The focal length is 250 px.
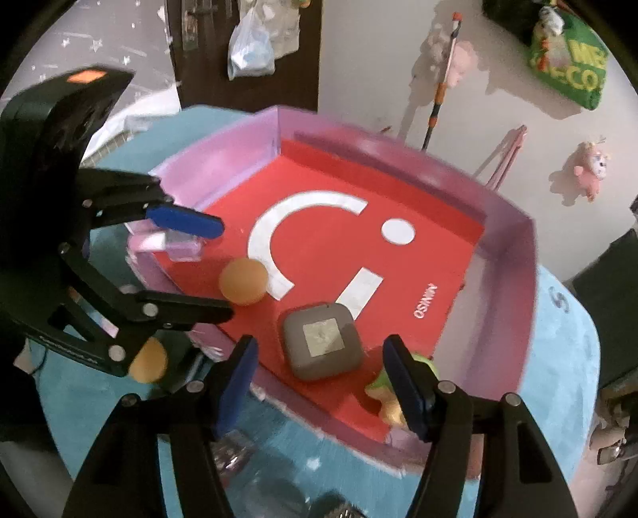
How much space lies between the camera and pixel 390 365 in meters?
0.100

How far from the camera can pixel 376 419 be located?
137 millimetres

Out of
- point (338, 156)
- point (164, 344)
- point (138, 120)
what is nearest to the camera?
point (164, 344)

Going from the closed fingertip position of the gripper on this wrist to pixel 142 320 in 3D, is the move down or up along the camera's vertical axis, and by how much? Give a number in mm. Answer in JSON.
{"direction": "up", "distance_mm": 17}

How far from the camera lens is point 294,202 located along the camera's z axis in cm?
24.3

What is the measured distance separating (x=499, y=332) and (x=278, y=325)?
6.54 inches

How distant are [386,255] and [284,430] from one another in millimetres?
163

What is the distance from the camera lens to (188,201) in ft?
0.730

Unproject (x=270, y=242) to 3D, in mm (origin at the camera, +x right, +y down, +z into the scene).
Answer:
(-44, -30, 216)

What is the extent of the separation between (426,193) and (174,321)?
0.760ft

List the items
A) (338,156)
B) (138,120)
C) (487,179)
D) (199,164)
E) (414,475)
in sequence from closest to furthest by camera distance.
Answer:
(414,475) < (199,164) < (338,156) < (138,120) < (487,179)

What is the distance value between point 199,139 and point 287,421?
0.428 m

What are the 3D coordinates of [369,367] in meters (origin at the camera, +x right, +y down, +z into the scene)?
(0.034, 0.063, 0.159)

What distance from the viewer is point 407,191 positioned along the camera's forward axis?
0.225 m

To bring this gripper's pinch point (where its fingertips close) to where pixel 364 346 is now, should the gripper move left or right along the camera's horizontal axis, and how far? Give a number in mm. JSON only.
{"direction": "right", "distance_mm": 31}

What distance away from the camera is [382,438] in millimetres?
129

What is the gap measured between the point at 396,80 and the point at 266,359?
124.8cm

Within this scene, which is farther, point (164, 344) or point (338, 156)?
point (338, 156)

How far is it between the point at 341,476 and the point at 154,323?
0.144 metres

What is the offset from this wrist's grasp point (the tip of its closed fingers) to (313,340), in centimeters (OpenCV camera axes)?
(-0.5, 0.3, 2.1)

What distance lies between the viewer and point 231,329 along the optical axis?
6.66 inches

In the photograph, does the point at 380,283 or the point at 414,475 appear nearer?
the point at 414,475

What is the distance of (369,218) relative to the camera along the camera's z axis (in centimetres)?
23.3

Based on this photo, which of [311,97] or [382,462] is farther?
[311,97]

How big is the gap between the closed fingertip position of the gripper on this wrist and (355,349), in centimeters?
3.0

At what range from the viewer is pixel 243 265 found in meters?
0.178

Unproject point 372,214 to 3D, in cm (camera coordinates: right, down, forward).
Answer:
(5.3, -6.2, 23.6)
